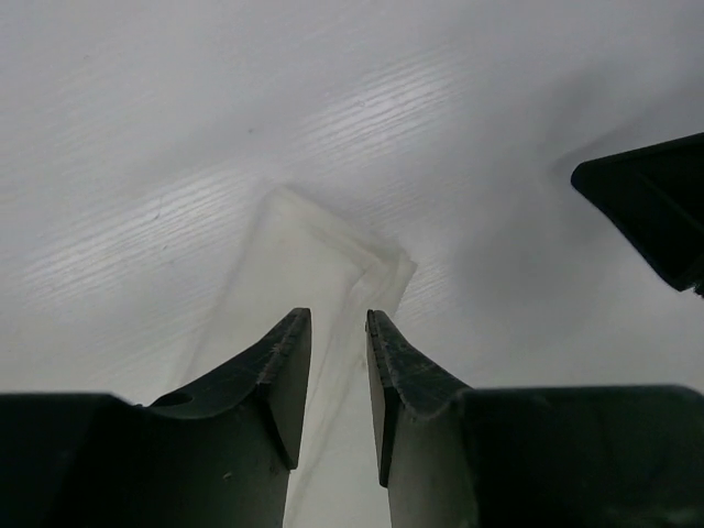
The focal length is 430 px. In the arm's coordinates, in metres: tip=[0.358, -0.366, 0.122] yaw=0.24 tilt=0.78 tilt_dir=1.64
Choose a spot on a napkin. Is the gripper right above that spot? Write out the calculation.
Napkin: pixel (320, 259)
Spot straight below the gripper: (315, 275)
Offset right in the picture ≈ 0.003 m
Offset up in the picture ≈ 0.009 m
Picture right, in the arm's axes = (cos(yaw), sin(yaw)) = (cos(0.24), sin(0.24)) = (0.971, 0.238)
Picture up, in the arm's axes = (-sin(yaw), cos(yaw)) = (-0.238, 0.971)
Move = offset right · picture right + offset up · picture up = 0.003 · (0.971, 0.238) + 0.009 · (-0.238, 0.971) = (0.001, 0.009) m
Target = tip + move = (0.358, -0.366) + (0.001, 0.009) = (0.359, -0.357) m
Length of the move = √(0.001² + 0.009²) = 0.009 m
Lined up (within 0.02 m)? 0.009 < 0.02, so yes
